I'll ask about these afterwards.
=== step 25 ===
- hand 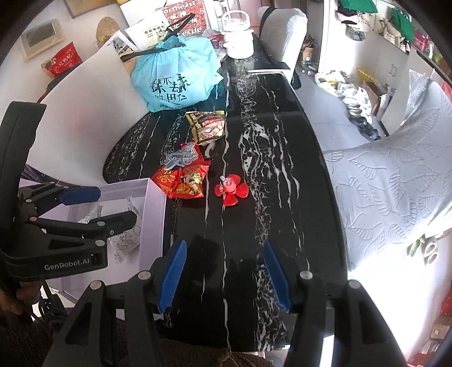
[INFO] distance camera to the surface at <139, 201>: 28 centimeters.
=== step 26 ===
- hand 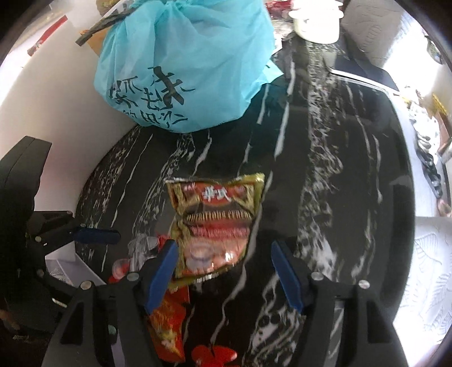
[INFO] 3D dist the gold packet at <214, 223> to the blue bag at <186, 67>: 13 centimeters.
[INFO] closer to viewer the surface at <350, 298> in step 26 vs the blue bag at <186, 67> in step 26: The surface at <350, 298> in step 26.
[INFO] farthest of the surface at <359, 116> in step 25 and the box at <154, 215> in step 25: The surface at <359, 116> in step 25.
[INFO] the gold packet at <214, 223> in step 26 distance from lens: 14 centimeters.
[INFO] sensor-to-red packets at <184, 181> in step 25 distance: 29 centimeters.
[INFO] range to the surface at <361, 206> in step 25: 48 centimeters.
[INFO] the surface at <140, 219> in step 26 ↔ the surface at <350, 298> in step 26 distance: 21 centimeters.
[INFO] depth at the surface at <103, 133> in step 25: 36 centimeters.
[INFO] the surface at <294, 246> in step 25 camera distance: 23 centimeters.
